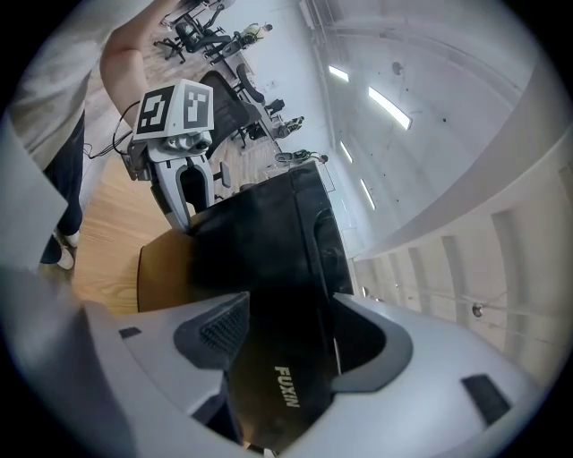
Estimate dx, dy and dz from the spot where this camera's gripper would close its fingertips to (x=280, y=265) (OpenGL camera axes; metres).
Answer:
(0.001, 0.023, -0.001)

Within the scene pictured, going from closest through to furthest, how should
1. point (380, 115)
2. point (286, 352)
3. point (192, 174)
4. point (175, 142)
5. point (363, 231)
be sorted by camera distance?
point (286, 352)
point (175, 142)
point (192, 174)
point (380, 115)
point (363, 231)

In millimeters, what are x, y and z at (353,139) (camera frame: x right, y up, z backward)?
(3156, 4383, -5545)

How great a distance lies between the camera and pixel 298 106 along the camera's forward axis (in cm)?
492.8

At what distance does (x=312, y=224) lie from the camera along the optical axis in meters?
0.109

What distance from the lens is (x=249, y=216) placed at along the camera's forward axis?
4.79 inches

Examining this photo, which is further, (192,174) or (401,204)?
(401,204)

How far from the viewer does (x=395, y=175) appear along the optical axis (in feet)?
11.922

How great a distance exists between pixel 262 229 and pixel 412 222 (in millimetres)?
1817

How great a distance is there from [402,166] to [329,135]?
458.0 cm

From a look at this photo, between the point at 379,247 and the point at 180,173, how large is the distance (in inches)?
130.35

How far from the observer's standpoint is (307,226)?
0.109m

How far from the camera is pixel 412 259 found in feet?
11.129

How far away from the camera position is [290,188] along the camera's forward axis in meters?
0.122

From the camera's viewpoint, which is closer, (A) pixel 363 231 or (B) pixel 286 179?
(B) pixel 286 179

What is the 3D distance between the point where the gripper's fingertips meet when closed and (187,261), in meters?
0.144

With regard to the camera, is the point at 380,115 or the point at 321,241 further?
the point at 380,115

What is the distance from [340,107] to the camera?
15.304ft

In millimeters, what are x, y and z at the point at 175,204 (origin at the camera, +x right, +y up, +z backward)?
(-138, 29, -135)

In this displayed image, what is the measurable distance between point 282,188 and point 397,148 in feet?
15.827

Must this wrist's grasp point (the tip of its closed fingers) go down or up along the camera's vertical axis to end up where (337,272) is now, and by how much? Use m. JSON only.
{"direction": "up", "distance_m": 0.019}

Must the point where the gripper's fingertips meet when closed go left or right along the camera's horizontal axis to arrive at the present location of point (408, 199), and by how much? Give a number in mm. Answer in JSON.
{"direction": "right", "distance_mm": 3708}

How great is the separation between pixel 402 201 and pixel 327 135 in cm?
510.1

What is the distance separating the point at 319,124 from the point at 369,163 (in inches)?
125.27

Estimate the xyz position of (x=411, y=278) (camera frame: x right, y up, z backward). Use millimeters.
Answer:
(4172, -1708, -3502)

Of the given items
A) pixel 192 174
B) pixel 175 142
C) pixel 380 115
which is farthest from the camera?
pixel 380 115

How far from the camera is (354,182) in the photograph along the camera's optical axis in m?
5.705
